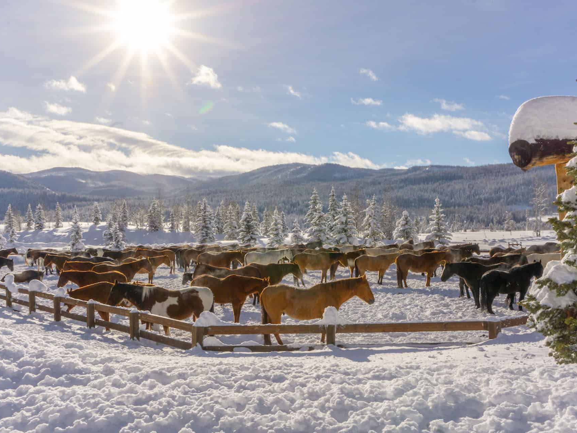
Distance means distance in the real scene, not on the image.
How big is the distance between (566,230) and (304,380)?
5153mm

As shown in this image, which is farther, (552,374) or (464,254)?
(464,254)

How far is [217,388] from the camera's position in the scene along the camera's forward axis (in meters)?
5.94

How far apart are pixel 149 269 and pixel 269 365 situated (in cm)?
1611

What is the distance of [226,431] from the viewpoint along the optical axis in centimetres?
499

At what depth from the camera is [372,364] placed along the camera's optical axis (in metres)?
6.77

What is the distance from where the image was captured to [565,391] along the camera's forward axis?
16.4ft

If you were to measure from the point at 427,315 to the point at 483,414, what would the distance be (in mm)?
7964

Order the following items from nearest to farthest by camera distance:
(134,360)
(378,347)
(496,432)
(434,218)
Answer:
(496,432), (134,360), (378,347), (434,218)

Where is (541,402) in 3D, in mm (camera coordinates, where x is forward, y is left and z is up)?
(4993, -3393, -2497)

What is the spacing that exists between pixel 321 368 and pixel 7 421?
470 cm

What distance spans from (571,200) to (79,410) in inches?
340

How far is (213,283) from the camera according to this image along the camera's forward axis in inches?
480

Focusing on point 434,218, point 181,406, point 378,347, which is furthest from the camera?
point 434,218

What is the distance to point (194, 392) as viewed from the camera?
5.85m

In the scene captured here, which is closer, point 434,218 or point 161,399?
point 161,399

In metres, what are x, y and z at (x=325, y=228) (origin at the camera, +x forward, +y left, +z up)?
(43.63, -4.35, -1.46)

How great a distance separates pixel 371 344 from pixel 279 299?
2593 mm

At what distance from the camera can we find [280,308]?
9.91 m

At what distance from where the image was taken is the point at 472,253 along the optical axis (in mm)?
24271

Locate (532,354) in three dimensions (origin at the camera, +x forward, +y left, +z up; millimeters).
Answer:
(7420, -4860, -2740)

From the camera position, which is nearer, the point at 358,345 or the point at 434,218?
the point at 358,345

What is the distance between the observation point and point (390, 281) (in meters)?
20.1
